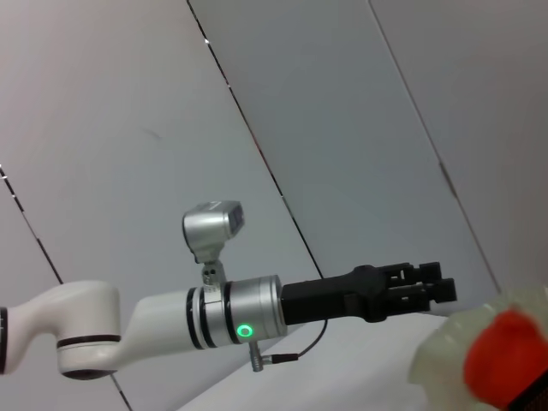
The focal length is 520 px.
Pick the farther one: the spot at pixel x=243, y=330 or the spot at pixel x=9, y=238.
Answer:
the spot at pixel x=9, y=238
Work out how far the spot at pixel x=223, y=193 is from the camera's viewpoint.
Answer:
930 mm
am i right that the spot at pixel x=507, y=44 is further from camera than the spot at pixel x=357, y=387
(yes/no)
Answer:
no
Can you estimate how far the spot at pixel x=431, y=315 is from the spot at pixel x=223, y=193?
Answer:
407 mm
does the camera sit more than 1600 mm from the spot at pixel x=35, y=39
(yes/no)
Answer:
no
